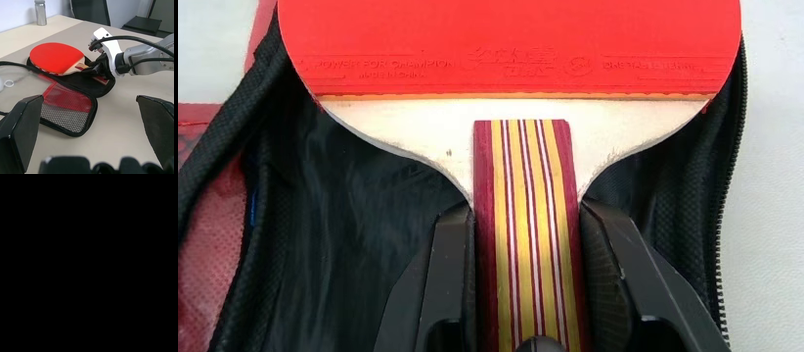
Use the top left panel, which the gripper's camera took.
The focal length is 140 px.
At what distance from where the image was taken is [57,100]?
329 millimetres

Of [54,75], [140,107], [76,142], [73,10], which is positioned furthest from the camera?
[73,10]

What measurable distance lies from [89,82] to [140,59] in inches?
5.97

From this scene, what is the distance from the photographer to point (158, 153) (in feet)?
0.25

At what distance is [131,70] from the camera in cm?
31.0

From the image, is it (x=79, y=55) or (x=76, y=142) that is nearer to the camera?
(x=76, y=142)

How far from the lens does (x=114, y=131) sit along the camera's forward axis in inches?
11.51

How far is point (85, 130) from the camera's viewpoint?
0.28 m

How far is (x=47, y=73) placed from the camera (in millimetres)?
394

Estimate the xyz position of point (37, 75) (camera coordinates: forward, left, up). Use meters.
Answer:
(0.405, 0.144, 0.032)

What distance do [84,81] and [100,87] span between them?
0.165 feet

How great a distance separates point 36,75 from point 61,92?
109 mm

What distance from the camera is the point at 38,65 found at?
39.9 cm

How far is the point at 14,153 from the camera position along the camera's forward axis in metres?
0.06

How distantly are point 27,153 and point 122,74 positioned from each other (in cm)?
29.6

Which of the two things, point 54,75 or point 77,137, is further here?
point 54,75

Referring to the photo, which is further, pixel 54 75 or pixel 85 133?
pixel 54 75

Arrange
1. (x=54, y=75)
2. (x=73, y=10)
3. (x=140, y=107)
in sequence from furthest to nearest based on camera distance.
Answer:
1. (x=73, y=10)
2. (x=54, y=75)
3. (x=140, y=107)

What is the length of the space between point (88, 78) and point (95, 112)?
0.399ft

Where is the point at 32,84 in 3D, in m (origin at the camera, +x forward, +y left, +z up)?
(0.372, 0.148, 0.006)

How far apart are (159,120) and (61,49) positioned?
0.45 meters

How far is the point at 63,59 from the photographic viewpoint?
0.44m

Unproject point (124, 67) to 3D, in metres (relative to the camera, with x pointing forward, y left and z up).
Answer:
(0.308, -0.080, 0.042)
